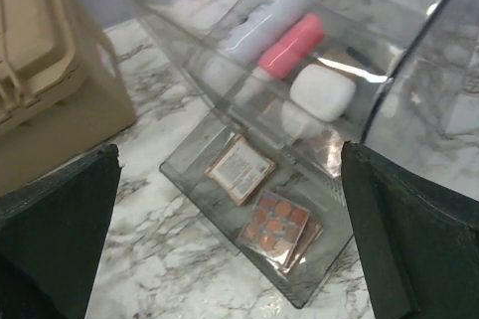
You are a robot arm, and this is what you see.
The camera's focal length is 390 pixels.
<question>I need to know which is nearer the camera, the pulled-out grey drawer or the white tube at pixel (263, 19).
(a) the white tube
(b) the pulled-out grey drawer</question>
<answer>(a) the white tube</answer>
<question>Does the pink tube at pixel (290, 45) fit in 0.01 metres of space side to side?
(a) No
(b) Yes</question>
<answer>(a) No</answer>
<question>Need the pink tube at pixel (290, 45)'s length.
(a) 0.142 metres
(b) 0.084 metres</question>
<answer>(b) 0.084 metres</answer>
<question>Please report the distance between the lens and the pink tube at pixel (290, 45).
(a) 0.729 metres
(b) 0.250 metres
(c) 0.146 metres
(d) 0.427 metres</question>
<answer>(d) 0.427 metres</answer>
